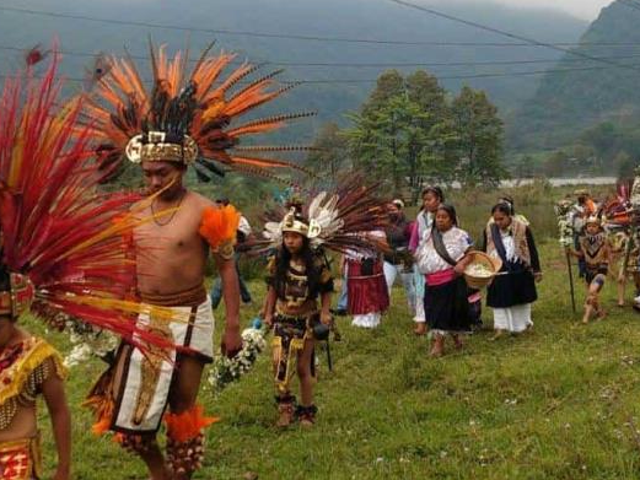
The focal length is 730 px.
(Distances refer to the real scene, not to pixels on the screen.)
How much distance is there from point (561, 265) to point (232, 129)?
13.5 m

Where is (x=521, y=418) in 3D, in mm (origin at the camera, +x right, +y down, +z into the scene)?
(1584, 1399, 5740)

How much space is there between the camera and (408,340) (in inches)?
373

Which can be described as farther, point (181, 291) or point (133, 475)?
point (133, 475)

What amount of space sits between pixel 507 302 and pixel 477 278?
0.99m

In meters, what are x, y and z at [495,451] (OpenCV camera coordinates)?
(1.19, 1.43, 4.97)

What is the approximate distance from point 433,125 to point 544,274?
1102 inches

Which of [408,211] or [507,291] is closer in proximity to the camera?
[507,291]

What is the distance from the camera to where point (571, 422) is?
5.17m

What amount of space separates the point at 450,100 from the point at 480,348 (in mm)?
51608

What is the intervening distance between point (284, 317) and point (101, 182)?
2478 millimetres

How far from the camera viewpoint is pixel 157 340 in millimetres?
3438

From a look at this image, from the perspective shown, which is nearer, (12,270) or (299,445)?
(12,270)

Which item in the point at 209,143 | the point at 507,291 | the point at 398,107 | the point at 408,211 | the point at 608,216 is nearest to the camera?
the point at 209,143

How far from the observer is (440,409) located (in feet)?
20.1

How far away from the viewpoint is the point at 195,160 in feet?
15.6

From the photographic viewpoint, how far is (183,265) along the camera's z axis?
448 centimetres

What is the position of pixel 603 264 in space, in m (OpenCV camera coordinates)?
(3.82, 0.33, 9.78)

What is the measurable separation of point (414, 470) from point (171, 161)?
2.54 m

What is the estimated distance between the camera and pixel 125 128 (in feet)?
15.9

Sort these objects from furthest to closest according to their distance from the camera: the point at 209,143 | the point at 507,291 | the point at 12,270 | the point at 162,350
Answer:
1. the point at 507,291
2. the point at 209,143
3. the point at 162,350
4. the point at 12,270

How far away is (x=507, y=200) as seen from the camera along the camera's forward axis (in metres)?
9.54

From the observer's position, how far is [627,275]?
11100mm
